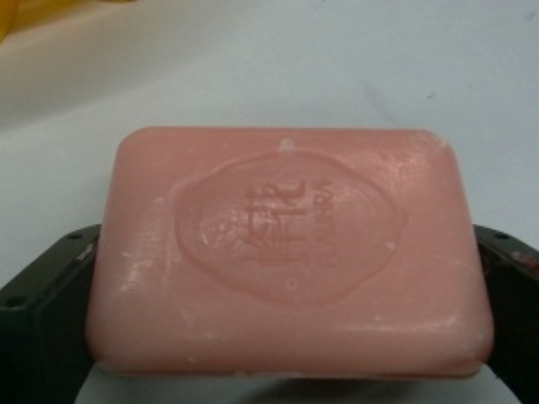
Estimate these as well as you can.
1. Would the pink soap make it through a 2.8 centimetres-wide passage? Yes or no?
no
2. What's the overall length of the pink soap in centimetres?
7.1 centimetres
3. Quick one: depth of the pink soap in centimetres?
7.1 centimetres
